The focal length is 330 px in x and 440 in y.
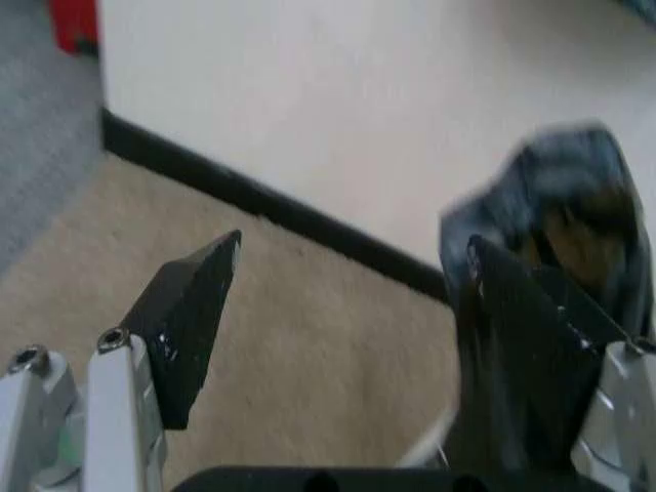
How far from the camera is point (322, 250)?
23.31 inches

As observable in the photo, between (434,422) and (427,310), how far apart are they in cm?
16.4

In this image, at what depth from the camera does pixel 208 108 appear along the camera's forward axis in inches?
19.28

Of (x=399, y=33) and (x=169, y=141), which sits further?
(x=169, y=141)

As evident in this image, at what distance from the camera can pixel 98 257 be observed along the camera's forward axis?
44.1 centimetres

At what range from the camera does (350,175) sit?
0.52 metres

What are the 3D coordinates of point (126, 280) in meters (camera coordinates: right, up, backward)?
(-0.266, -0.032, -0.438)

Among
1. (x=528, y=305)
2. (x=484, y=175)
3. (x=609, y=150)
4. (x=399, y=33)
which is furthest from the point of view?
(x=484, y=175)

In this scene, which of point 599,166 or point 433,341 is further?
point 433,341

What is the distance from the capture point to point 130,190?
51.4 centimetres

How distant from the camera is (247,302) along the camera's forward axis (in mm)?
487

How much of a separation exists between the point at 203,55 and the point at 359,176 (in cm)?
25.8

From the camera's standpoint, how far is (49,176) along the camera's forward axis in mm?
482

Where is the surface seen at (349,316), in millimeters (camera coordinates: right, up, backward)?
(38, -83, -544)

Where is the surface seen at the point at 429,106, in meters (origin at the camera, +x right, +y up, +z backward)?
(0.142, 0.146, -0.453)

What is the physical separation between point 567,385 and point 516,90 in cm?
43.1

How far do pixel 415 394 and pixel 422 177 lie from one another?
0.25 meters

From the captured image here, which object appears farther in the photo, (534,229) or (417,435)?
(417,435)

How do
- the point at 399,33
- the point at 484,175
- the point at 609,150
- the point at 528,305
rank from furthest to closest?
the point at 484,175 > the point at 399,33 > the point at 609,150 > the point at 528,305

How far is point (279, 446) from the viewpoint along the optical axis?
0.40 meters

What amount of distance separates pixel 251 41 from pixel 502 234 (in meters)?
0.35

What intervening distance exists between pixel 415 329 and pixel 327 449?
23.8cm

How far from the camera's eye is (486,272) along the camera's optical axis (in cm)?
11.9
